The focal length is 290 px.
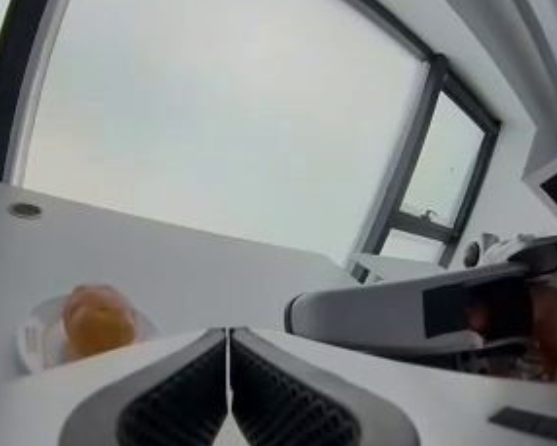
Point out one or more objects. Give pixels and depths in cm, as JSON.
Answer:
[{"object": "food", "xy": [94, 318], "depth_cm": 22.8}]

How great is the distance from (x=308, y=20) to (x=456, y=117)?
1.148 m

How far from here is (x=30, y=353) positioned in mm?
203

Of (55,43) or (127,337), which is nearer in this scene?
(127,337)

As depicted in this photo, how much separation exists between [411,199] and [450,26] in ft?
3.054

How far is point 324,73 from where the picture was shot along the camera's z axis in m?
1.118

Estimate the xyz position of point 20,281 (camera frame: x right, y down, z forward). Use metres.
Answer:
(-0.309, 0.083, 0.278)

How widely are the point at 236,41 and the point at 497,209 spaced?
1.932m

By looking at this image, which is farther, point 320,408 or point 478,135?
point 478,135

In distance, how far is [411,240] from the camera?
72.32 inches

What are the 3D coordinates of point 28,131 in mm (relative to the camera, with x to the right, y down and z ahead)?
(-769, -269, 681)

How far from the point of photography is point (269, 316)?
0.468 m

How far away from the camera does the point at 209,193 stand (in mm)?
1082

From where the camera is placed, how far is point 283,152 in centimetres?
116.9

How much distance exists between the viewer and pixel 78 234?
17.15 inches

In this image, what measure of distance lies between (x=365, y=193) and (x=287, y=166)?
0.502 meters

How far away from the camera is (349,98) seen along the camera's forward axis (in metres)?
1.227

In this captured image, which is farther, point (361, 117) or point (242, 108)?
point (361, 117)
